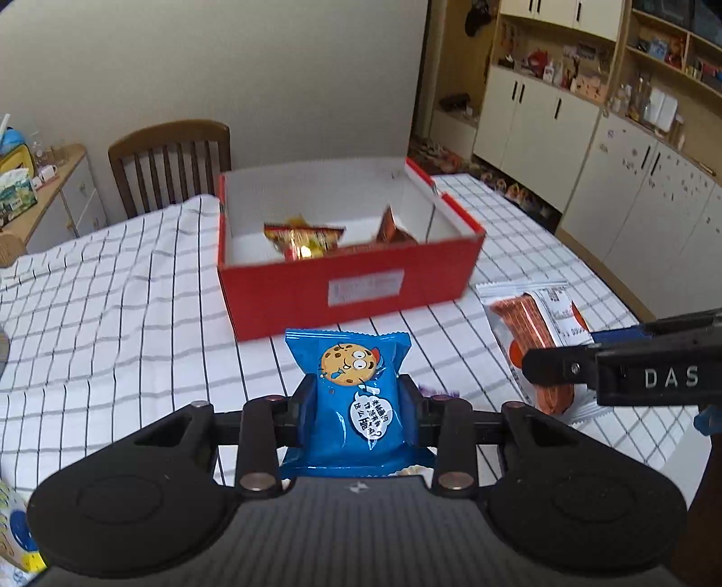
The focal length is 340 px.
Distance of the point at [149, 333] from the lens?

33.5cm

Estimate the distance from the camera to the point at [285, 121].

106.5cm

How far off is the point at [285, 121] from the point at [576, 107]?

172.0cm

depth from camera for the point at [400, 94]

115.7cm

